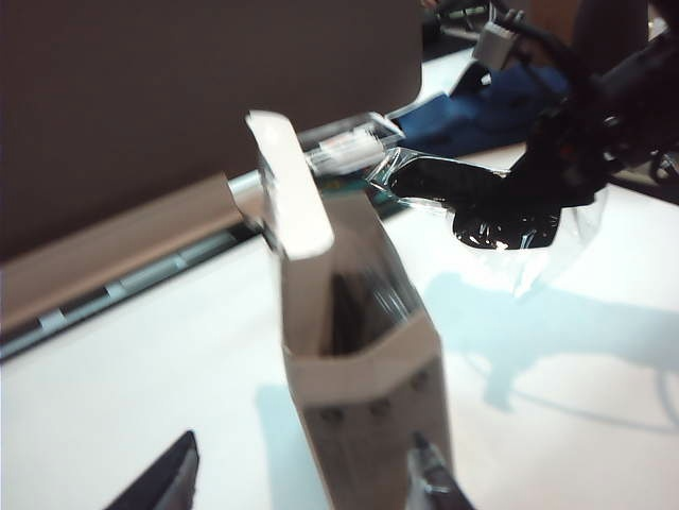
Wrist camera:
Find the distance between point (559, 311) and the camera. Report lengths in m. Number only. 0.473
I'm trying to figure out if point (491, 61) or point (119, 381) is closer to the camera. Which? point (491, 61)
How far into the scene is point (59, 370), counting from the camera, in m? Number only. 0.494
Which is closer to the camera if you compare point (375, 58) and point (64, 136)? point (64, 136)
